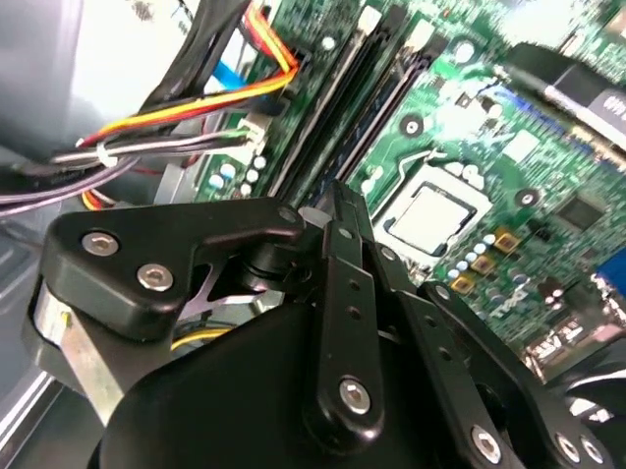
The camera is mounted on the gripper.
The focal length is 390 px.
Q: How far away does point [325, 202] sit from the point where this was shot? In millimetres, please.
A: Roughly 162 millimetres from the viewpoint.
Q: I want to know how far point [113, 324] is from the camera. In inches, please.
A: Somewhere near 2.8 inches.
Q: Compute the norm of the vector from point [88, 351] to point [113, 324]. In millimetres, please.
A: About 6 millimetres, straight-line.
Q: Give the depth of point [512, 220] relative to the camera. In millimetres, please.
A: 214 millimetres from the camera.
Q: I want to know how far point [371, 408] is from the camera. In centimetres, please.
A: Roughly 6.4 centimetres.
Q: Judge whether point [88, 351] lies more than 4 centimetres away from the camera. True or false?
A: True.
